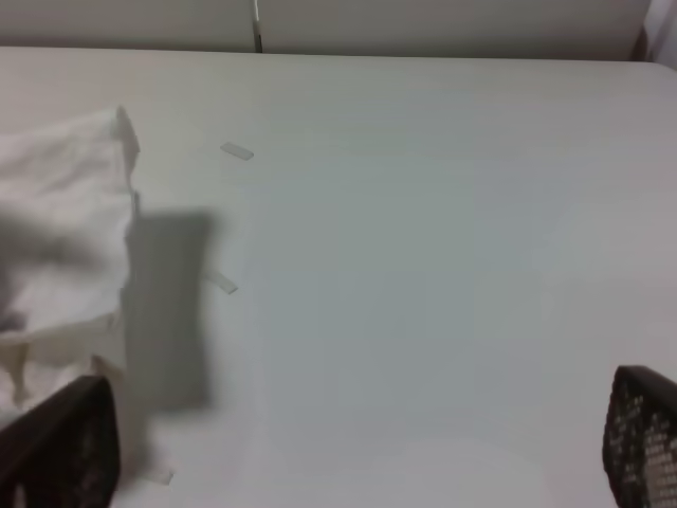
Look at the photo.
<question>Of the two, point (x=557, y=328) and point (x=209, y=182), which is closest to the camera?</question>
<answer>point (x=557, y=328)</answer>
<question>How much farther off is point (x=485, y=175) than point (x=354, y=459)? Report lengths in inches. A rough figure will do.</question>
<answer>6 inches</answer>
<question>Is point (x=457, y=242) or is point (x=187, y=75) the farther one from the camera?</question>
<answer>point (x=187, y=75)</answer>
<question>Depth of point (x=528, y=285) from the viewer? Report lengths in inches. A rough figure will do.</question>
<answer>19 inches</answer>
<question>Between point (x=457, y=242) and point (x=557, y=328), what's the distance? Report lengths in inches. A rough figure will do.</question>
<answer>4 inches</answer>
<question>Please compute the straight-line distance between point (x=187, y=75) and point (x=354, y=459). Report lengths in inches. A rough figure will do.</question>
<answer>17 inches</answer>
